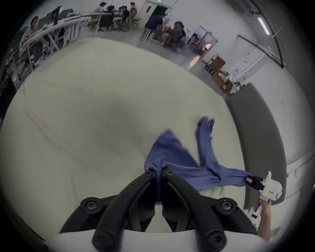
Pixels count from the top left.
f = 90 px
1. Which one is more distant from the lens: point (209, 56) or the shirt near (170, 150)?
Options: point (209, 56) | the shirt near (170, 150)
point (209, 56)
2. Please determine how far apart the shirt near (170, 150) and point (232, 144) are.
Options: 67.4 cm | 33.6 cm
67.4 cm
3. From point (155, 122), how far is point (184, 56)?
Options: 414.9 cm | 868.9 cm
414.9 cm
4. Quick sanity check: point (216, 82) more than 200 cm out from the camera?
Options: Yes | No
Yes
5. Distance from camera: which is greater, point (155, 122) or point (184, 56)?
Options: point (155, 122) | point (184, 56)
point (184, 56)
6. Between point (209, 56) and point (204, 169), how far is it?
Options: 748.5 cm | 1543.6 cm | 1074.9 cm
748.5 cm
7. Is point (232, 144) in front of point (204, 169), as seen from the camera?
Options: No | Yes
No
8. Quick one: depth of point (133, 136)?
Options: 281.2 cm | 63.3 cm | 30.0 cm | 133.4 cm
30.0 cm
